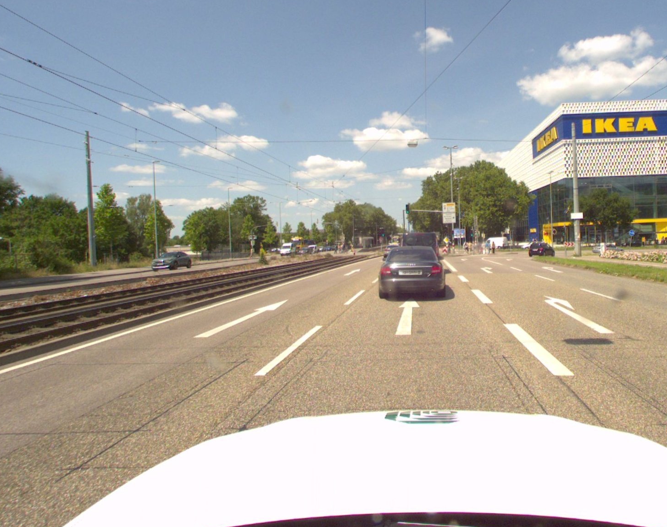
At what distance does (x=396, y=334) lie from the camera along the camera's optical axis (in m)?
7.46

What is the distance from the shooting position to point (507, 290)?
13.0 m

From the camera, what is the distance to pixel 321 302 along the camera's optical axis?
39.6 feet

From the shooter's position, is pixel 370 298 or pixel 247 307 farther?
pixel 370 298

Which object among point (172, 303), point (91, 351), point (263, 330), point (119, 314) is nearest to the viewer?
point (91, 351)

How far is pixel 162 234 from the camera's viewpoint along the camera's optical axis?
199 feet

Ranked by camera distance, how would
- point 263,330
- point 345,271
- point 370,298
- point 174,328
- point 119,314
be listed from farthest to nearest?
point 345,271 > point 370,298 > point 119,314 > point 174,328 > point 263,330

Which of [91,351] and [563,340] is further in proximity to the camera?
[91,351]

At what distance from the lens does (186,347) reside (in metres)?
7.38

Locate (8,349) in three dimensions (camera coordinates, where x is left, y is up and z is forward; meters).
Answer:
(5.26, -1.38, 8.70)

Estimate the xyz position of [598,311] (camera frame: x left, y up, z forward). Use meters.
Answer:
(-5.62, -1.02, 8.56)

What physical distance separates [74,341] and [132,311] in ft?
12.7

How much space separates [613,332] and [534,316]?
193 centimetres

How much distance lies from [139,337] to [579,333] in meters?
7.42

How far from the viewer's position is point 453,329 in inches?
301

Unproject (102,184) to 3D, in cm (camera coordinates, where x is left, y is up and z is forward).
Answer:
(2170, 773, 4816)

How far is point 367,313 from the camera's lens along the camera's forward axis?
9.80 metres

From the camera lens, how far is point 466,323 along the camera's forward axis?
8.14 meters

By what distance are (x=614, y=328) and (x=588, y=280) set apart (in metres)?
9.59

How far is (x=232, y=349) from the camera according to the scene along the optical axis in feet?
23.2

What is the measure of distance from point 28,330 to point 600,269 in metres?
21.0

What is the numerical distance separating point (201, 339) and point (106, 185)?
4550 cm

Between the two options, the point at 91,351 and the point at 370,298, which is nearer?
the point at 91,351
